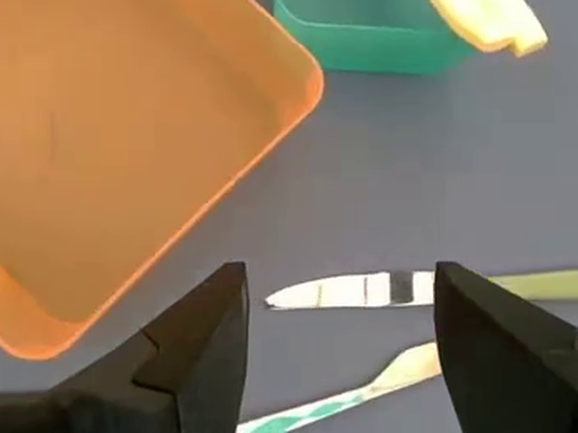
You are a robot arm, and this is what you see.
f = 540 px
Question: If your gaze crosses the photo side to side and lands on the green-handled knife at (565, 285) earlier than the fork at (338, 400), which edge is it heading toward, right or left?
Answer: Left.

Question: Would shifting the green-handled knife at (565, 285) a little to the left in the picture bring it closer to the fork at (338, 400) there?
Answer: Yes.

